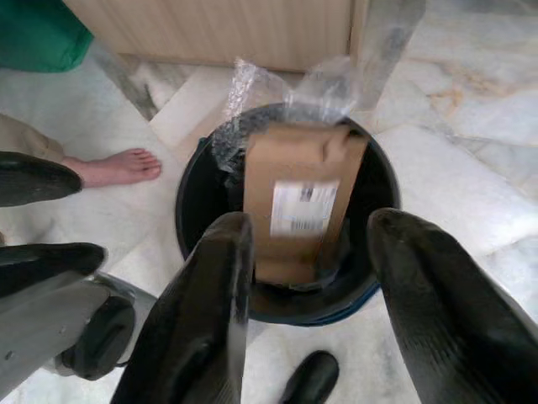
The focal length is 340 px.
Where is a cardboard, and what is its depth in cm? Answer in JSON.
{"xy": [318, 159], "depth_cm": 45.0}
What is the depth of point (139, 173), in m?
0.810
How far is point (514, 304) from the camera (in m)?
0.061
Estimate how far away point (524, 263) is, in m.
0.639
